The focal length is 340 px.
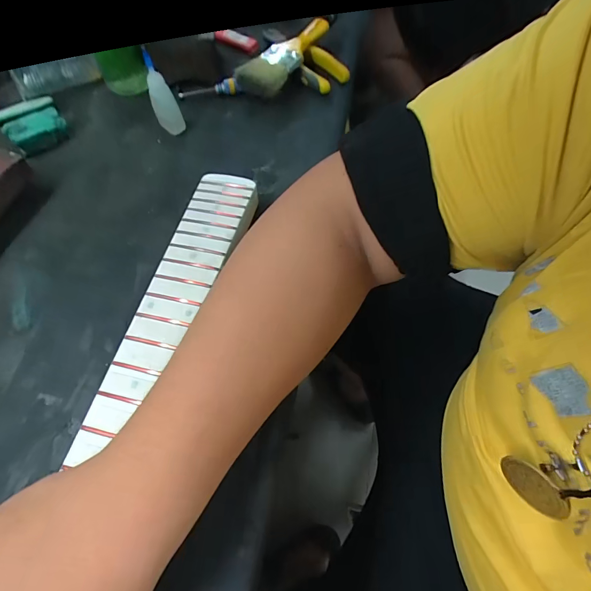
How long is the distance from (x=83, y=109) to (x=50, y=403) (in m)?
0.388

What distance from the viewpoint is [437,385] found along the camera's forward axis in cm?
48.6

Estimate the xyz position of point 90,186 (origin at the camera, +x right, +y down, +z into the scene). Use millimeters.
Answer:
(-230, -123, 385)

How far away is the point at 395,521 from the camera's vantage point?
47.6 centimetres

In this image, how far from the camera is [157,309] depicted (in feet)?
0.921

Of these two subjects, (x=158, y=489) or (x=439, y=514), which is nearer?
(x=158, y=489)

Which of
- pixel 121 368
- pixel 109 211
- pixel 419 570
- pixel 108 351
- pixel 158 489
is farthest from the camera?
pixel 419 570

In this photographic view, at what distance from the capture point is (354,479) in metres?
0.933

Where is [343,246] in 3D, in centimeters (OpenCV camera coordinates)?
(3.4, -3.5, 24.2)

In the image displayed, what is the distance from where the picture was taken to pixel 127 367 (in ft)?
0.850

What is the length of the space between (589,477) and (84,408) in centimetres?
35.0

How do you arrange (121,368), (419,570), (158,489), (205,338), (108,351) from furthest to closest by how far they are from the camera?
(419,570) → (108,351) → (121,368) → (205,338) → (158,489)

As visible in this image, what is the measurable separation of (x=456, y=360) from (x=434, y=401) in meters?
0.068

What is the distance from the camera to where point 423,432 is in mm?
496

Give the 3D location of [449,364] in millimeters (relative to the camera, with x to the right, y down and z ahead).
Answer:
(214, 96, 476)

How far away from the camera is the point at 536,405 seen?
0.226 metres

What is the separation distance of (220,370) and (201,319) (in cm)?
4.0

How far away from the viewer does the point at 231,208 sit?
12.95 inches

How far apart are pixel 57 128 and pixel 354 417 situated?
910 millimetres

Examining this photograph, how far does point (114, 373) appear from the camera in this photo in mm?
258

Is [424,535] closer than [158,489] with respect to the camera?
No

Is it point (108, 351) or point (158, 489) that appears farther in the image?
point (108, 351)

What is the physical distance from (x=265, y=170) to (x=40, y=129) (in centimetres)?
25.9
